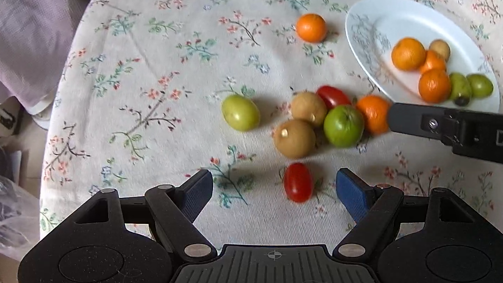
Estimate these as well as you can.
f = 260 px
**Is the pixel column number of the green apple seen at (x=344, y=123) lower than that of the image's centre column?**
no

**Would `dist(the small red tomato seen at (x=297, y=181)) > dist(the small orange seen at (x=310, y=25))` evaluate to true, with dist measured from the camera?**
no

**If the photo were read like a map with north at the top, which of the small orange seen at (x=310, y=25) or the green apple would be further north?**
the small orange

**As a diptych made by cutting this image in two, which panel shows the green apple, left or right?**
right

